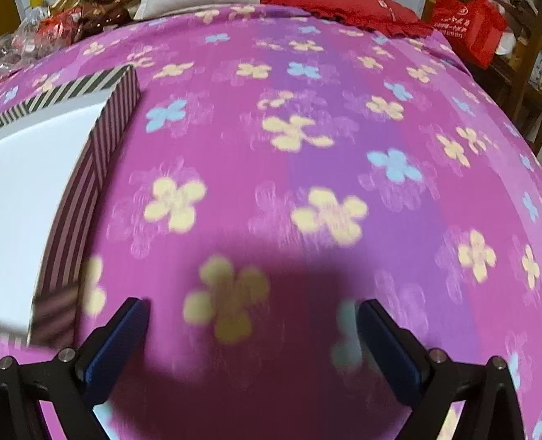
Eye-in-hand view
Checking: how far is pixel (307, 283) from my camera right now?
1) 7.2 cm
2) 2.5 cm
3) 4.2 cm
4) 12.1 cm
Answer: 4)
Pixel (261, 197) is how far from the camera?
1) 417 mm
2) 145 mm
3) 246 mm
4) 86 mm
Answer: 2)
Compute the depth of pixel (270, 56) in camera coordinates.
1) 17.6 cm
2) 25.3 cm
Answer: 2)
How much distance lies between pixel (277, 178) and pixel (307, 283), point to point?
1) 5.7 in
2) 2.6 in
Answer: 2)
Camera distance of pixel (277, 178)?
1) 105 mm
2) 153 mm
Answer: 2)
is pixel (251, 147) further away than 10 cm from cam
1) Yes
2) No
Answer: 1)
